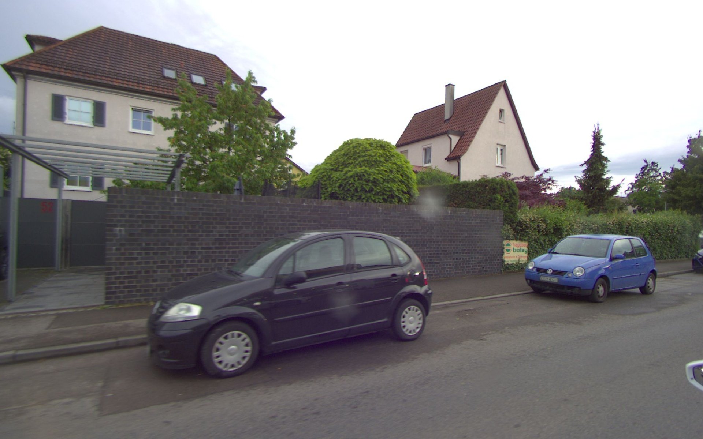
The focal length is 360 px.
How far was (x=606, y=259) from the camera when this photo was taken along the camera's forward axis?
817 cm

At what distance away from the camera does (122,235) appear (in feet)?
20.8

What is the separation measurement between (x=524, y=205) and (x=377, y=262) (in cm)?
988

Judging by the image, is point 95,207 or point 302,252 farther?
point 95,207

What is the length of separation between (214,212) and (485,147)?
66.0 feet

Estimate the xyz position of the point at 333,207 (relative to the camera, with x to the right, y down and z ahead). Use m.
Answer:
(-0.50, -0.33, 8.48)

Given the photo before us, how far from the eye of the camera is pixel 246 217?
7.37 m

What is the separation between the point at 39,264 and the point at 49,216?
1.30 meters

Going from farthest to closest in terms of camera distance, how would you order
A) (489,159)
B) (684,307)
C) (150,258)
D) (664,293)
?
(489,159) → (664,293) → (684,307) → (150,258)

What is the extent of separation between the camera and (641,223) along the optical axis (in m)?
16.2

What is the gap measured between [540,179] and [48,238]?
18.0 metres

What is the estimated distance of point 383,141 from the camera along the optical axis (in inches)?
430

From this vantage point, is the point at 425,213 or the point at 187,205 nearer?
the point at 187,205

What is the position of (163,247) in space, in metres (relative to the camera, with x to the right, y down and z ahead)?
(-3.52, 0.45, 6.64)

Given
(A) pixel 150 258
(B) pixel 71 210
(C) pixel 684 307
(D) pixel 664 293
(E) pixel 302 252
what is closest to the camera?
(E) pixel 302 252

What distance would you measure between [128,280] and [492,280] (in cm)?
853

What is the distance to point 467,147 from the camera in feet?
73.5

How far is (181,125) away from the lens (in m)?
15.1

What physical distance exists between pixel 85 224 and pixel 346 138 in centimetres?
808

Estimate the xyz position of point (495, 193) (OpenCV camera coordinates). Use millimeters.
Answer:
(4526, -888, 11537)

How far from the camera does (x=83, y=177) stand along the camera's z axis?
55.3 feet

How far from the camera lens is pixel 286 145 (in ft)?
56.0

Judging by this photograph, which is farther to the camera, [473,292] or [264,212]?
[473,292]
